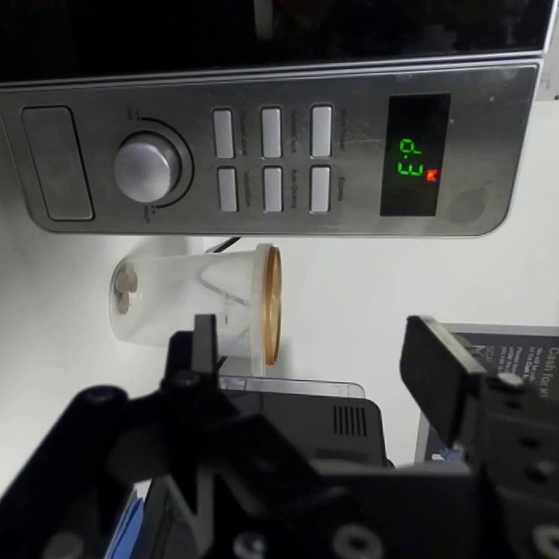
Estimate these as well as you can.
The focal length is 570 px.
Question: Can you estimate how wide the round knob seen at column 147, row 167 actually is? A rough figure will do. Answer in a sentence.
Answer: The width of the round knob seen at column 147, row 167 is 3 centimeters.

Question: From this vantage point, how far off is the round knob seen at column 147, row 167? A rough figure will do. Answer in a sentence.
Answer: The round knob seen at column 147, row 167 appears at a camera distance of 27 centimeters.

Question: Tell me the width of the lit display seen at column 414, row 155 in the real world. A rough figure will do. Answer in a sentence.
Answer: The real width of the lit display seen at column 414, row 155 is roughly 2 centimeters.

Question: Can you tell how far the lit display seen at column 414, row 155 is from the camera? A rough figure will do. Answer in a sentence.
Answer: The lit display seen at column 414, row 155 lies at roughly 24 centimeters from the camera.

